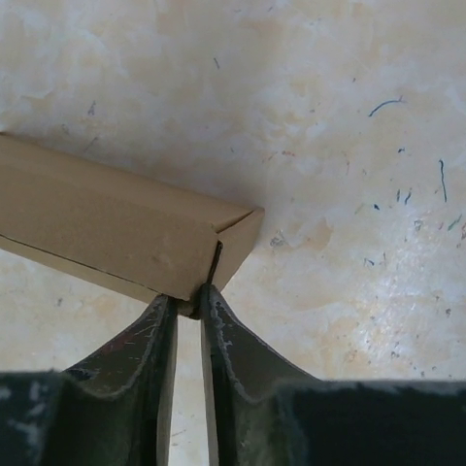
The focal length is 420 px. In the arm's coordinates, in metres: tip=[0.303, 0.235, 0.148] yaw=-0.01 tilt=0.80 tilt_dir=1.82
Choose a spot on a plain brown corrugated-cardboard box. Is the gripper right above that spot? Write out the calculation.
Plain brown corrugated-cardboard box: at (123, 230)
Spot straight below the gripper: (244, 247)
Gap right in the picture ~ -0.022 m
Gap up in the picture ~ 0.022 m
Picture right, in the arm's axes = (cos(yaw), sin(yaw)) = (cos(-0.01), sin(-0.01)) = (1.000, -0.010)
Picture up, in the arm's axes = (-sin(yaw), cos(yaw)) = (0.010, 1.000)
Move = gap right * picture right + gap up * picture up = -0.022 * (1.000, -0.010) + 0.022 * (0.010, 1.000) = (-0.022, 0.022) m
Target = tip + move = (0.303, 0.235) + (-0.022, 0.022) = (0.281, 0.257) m
Distance to move = sqrt((-0.022)**2 + 0.022**2) = 0.031 m
Lined up (within 0.02 m)? 0.031 >= 0.02, so no
